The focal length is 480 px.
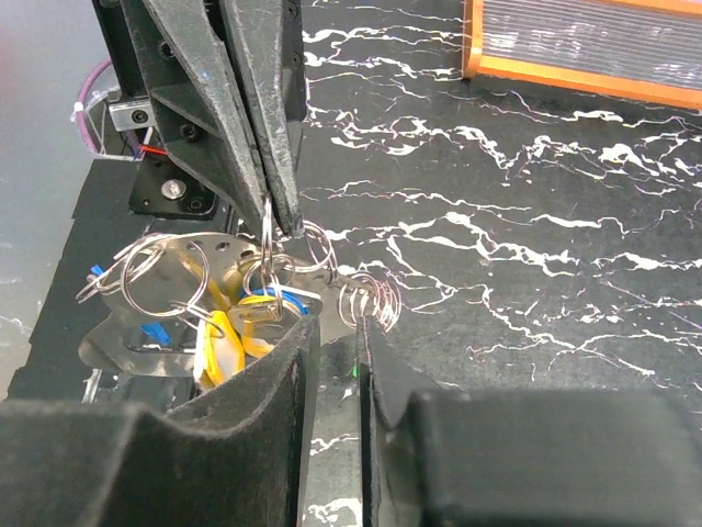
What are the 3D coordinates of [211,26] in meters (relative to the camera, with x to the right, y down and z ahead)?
(-0.042, -0.072, 0.145)

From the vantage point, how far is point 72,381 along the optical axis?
320mm

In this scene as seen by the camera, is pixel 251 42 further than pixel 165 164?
No

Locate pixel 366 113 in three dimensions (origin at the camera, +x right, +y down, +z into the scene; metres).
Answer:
(0.016, -0.147, 0.468)

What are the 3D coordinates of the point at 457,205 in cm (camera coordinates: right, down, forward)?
(9.4, -5.1, 41.7)

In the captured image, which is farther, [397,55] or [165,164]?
[397,55]

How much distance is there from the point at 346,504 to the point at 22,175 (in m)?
0.372

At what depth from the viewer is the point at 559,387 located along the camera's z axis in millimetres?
340

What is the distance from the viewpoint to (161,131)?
0.599 feet

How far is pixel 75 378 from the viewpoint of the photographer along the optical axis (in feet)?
1.054

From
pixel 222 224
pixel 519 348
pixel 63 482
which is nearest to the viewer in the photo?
pixel 63 482

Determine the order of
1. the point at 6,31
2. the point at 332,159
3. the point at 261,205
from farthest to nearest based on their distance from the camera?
the point at 6,31 > the point at 332,159 > the point at 261,205

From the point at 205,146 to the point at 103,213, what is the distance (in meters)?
0.257

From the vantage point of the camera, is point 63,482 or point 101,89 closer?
point 63,482

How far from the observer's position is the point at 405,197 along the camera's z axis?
0.418 m

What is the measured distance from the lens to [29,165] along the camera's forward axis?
410 millimetres

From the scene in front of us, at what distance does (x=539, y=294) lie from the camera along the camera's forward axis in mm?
377

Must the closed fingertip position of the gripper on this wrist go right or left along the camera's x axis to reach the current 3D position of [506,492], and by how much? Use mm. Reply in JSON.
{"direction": "right", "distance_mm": 16}

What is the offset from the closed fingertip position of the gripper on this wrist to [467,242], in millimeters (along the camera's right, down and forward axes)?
(103, -37, 249)

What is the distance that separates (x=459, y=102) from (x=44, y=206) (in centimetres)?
39.0

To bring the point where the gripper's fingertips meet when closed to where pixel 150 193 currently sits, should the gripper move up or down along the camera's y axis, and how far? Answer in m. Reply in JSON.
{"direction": "up", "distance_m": 0.077}

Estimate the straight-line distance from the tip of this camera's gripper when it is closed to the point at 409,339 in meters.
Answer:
0.211

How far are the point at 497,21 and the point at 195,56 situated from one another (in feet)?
1.654

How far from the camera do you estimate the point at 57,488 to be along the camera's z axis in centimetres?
3.4

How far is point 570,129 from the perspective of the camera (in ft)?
1.560

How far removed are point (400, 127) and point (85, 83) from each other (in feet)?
1.006

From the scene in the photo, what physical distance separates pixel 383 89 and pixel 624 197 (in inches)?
10.04
